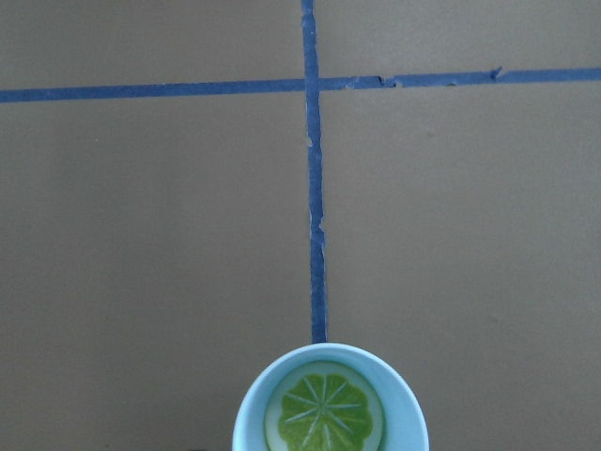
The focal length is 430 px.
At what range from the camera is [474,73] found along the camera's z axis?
12.00 inches

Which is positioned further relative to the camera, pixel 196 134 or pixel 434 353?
pixel 196 134

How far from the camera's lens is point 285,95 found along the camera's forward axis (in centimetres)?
30.4

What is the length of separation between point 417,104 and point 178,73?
0.170 metres

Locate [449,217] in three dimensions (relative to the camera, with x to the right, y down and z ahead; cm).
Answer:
(9.5, -0.4, 27.9)

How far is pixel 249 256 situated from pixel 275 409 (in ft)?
0.299

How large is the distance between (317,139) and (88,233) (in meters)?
0.163

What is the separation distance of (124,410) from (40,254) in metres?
0.113

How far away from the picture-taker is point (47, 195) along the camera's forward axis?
0.949 feet

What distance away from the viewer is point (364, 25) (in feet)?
1.038

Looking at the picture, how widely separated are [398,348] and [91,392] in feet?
0.606

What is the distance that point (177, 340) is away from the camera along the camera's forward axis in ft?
0.867

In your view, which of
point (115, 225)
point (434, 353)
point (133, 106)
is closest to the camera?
point (434, 353)

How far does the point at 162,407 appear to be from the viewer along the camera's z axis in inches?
10.03

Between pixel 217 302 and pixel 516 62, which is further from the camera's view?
pixel 516 62

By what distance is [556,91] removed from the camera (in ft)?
0.984

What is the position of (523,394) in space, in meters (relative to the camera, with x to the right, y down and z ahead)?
(0.129, 0.099, 0.252)

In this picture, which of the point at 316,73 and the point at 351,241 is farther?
the point at 316,73

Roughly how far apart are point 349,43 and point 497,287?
0.195m

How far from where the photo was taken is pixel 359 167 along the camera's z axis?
0.949 feet

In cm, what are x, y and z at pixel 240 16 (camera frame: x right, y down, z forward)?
(-4.5, -15.3, 32.1)

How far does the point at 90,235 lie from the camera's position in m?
0.282

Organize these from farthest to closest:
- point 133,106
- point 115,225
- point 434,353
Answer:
point 133,106 > point 115,225 > point 434,353
